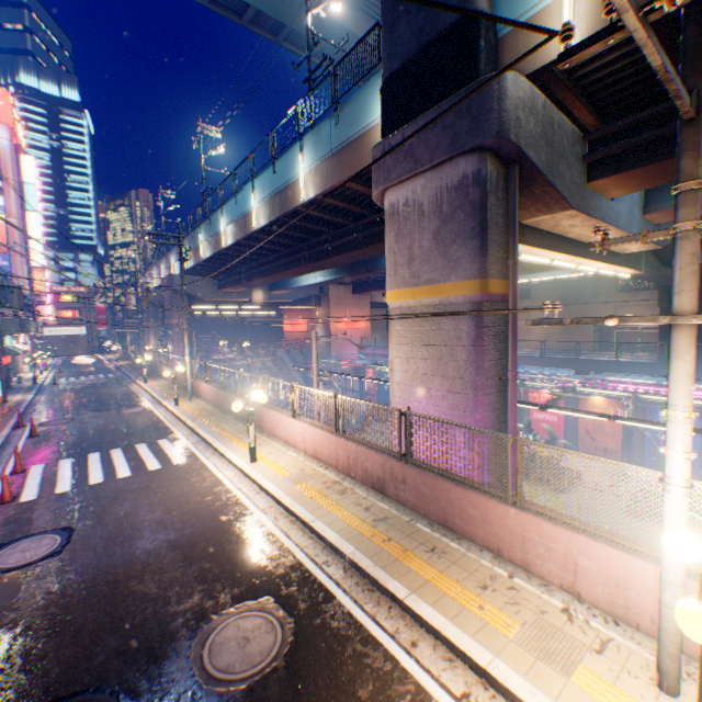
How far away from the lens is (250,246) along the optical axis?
2333 cm

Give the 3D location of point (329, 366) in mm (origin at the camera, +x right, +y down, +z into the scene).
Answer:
(-2664, 1981, 43719)

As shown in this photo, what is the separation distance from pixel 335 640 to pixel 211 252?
24885mm

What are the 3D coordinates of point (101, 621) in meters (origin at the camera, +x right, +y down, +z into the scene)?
(-3.80, 4.12, 5.35)

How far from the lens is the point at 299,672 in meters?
4.46

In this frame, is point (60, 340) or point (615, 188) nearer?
point (615, 188)

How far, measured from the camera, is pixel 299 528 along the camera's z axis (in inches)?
300

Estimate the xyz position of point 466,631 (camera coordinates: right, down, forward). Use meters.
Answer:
(1.57, 3.79, 4.75)

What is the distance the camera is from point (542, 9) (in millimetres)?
7121

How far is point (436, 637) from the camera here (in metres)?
4.84

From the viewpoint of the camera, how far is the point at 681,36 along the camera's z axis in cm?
345

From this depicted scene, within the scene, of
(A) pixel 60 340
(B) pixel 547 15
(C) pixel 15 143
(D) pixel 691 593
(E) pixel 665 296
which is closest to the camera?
(D) pixel 691 593

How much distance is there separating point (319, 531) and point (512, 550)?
3.60m

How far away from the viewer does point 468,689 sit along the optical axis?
4.19 metres

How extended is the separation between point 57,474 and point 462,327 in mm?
12867

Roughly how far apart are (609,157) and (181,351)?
33.6m

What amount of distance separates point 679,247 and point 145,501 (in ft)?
37.2

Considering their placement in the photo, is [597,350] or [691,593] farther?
[597,350]

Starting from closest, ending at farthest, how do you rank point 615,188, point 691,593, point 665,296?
point 691,593, point 615,188, point 665,296

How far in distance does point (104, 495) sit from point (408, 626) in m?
8.66

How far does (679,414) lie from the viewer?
363cm

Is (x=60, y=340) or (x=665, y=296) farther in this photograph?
(x=60, y=340)

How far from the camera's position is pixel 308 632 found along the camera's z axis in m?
5.05
